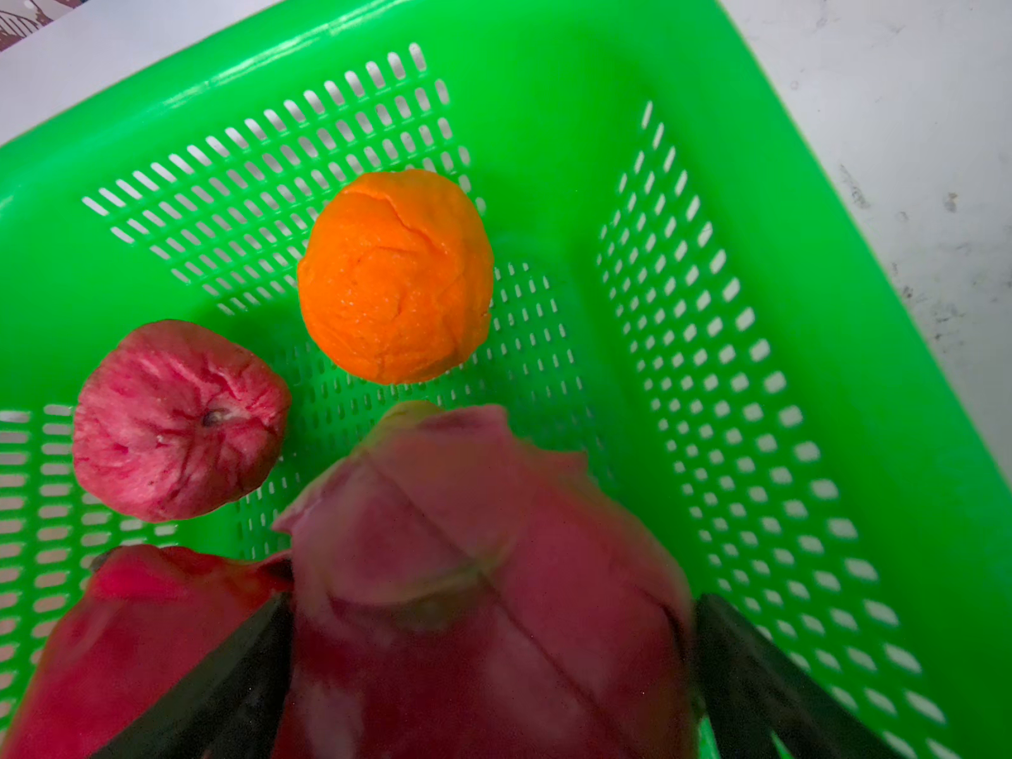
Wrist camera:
<question>How wide should I open the fingers to get around the orange ball at (395, 274)?
A: 58.0 centimetres
B: 13.4 centimetres
C: 6.5 centimetres
D: 27.9 centimetres</question>
<answer>C</answer>
<question>How far away does the bumpy red ball at (180, 419) sit from the point where this was shot?
A: 14.8 centimetres
B: 8.6 centimetres</question>
<answer>A</answer>
<question>Give me the direct distance from the orange ball at (395, 274) to the green basket at (875, 330).
A: 34.1 centimetres
B: 11.5 centimetres
C: 16.5 centimetres
D: 23.7 centimetres</question>
<answer>B</answer>
